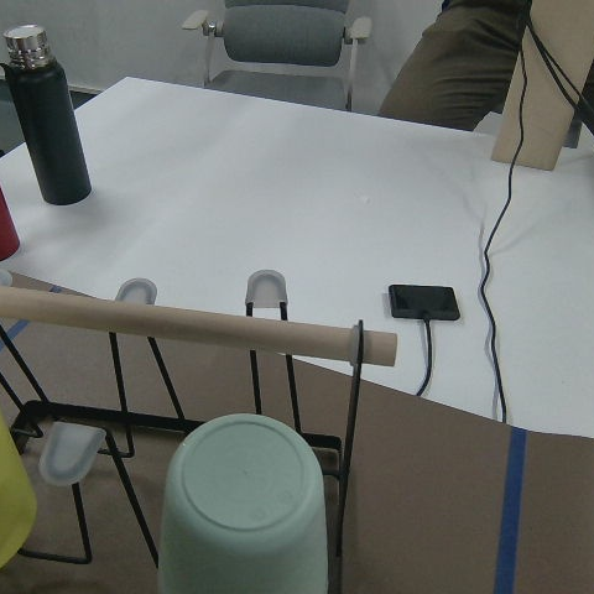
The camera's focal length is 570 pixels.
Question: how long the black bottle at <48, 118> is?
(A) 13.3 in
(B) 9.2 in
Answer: (B)

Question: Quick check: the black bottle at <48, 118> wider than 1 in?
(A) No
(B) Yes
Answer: (B)

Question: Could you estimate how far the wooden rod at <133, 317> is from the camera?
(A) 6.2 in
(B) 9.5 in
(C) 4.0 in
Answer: (B)

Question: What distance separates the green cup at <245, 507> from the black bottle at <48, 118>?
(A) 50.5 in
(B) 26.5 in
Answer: (B)

